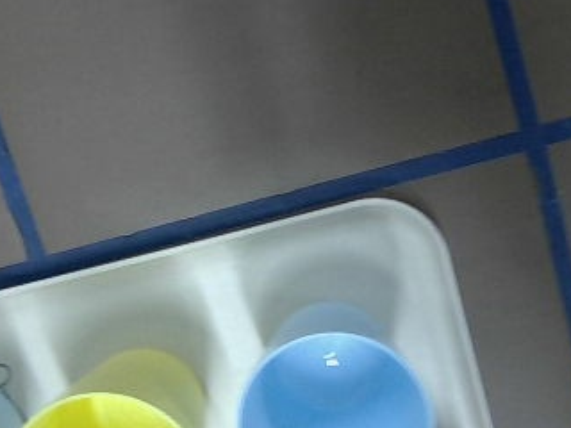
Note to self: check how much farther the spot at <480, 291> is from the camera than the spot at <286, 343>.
0.076 m
